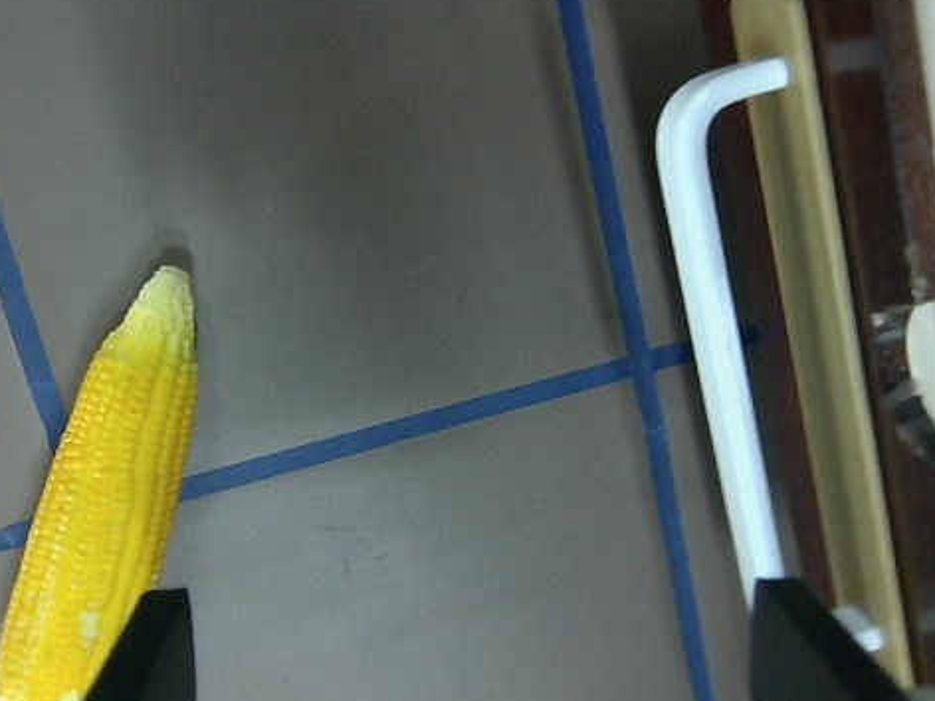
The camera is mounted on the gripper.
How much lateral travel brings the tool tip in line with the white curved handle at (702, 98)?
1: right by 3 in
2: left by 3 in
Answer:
1
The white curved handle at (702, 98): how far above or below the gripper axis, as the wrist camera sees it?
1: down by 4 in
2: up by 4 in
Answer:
2
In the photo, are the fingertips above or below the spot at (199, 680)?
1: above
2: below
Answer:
1
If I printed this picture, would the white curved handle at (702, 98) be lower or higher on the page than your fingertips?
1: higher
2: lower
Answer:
1
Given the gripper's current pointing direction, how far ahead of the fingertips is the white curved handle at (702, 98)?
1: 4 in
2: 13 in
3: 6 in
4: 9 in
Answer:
1
